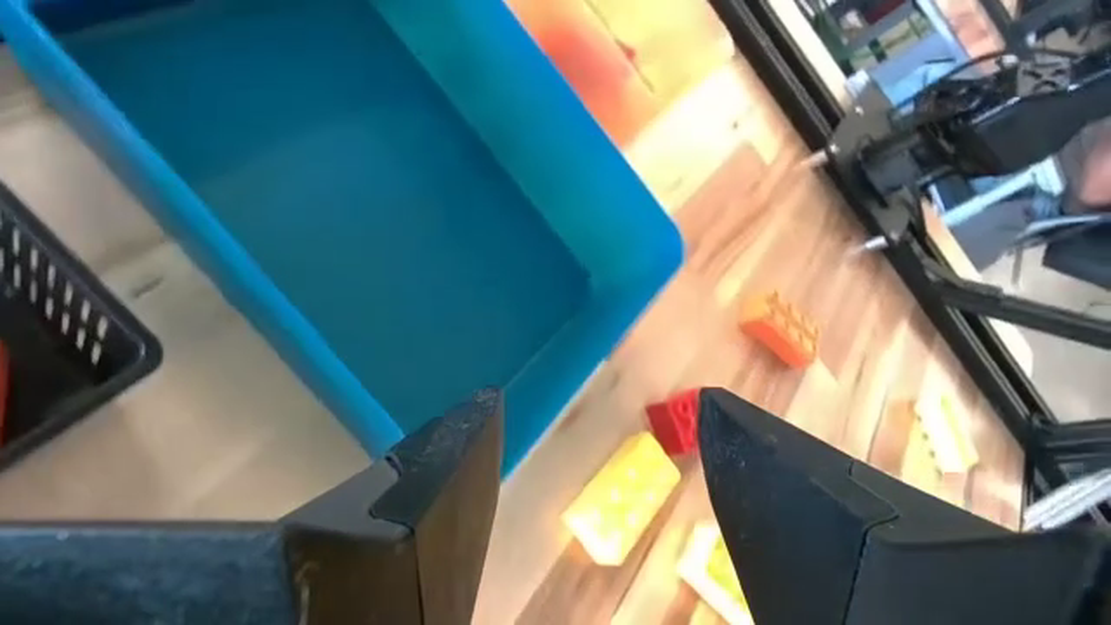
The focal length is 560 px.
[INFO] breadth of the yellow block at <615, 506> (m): 0.036
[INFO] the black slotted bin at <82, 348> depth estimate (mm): 190
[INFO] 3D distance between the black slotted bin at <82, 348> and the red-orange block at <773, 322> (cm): 38.3
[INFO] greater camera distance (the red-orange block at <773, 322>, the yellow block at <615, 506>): red-orange block
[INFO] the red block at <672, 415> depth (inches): 12.7
